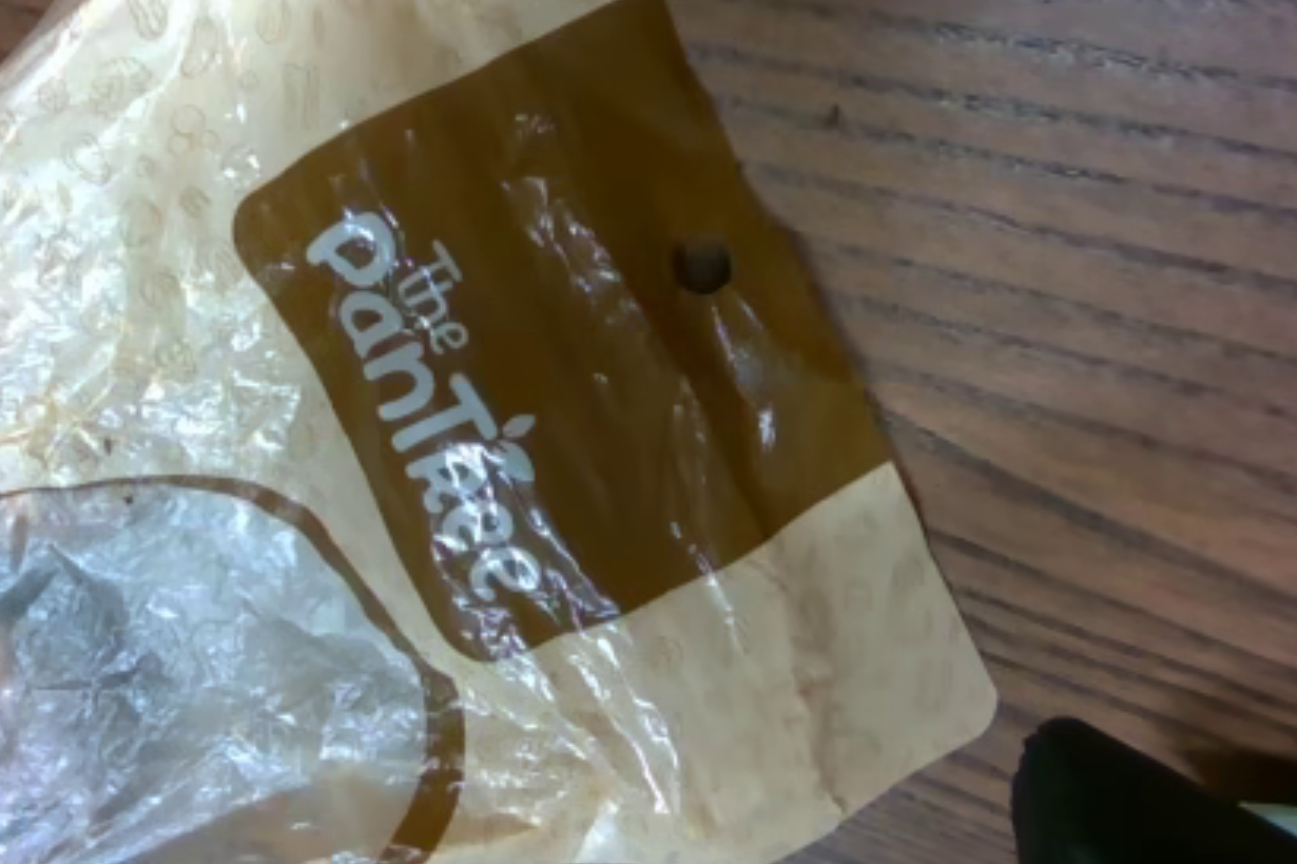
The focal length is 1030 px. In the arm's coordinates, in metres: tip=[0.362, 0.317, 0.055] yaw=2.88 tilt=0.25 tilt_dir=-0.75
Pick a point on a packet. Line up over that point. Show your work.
Packet: at (286, 444)
Spot straight below the gripper: (595, 571)
Error right in the picture ~ -0.043 m
Error up in the picture ~ 0.013 m
Picture right, in the arm's axes = (cos(yaw), sin(yaw)) = (cos(2.88), sin(2.88)) = (-0.966, 0.259)
Picture up, in the arm's axes = (-sin(yaw), cos(yaw)) = (-0.259, -0.966)
Move = error right * picture right + error up * picture up = -0.043 * (-0.966, 0.259) + 0.013 * (-0.259, -0.966) = (0.038, -0.024) m
Goal = tip + move = (0.362, 0.317) + (0.038, -0.024) = (0.400, 0.293) m
Length of the move = sqrt(0.038**2 + (-0.024)**2) = 0.045 m
Lined up before the move (within 0.02 m)? 0.045 >= 0.02, so no
